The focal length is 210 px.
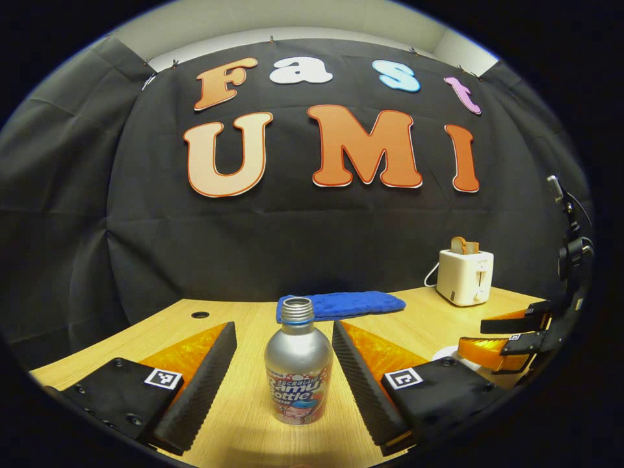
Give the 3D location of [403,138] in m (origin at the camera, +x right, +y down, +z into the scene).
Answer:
(0.320, -0.361, 0.585)

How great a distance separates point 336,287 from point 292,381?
0.518m

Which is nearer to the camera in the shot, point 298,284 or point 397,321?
point 397,321

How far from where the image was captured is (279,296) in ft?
1.994

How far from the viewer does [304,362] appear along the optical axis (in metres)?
0.131

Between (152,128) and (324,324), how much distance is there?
2.910 feet

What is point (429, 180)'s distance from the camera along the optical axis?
0.625m

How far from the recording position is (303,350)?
137 mm

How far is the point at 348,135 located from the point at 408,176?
24.0cm

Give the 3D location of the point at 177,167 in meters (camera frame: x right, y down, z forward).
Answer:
(-0.399, -0.237, 0.507)

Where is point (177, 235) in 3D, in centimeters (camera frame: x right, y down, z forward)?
(-39.9, 0.4, 52.6)

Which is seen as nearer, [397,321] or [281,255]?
[397,321]

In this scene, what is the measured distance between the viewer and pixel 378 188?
1.971 feet

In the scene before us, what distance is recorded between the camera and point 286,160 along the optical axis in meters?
0.547

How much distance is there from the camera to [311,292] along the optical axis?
0.621 meters

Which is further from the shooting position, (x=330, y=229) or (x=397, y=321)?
(x=330, y=229)

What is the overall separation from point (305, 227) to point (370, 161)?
11.90 inches

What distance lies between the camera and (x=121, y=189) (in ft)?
1.537

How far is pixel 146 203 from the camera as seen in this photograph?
0.495 metres

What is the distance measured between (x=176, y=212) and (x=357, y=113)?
0.674 metres

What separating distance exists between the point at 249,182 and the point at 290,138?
0.192 m
